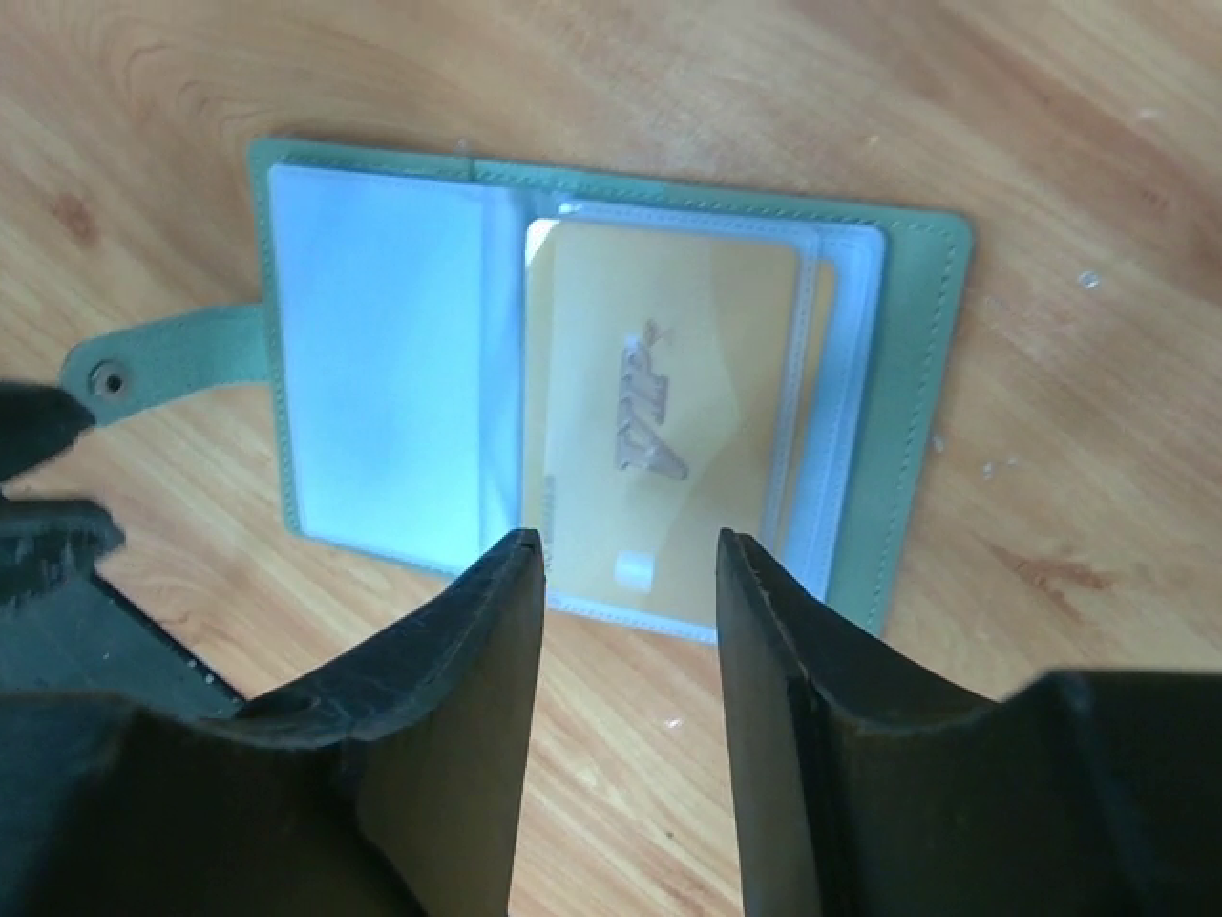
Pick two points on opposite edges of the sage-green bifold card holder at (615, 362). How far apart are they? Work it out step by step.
Physical span ≈ 17.3 cm
Edges: (88, 340), (928, 438)
Span in pixels = √((928 - 88)² + (438 - 340)²) = 846 px
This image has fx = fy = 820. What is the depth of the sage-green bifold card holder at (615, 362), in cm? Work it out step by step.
Depth = focal length · physical span / span in pixels = 820 · 17.3 / 846 = 16.8 cm
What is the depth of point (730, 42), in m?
0.152
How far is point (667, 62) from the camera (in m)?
0.158
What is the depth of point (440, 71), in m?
0.174
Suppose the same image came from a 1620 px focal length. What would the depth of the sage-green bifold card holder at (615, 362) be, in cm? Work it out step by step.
Depth = focal length · physical span / span in pixels = 1620 · 17.3 / 846 = 33.1 cm
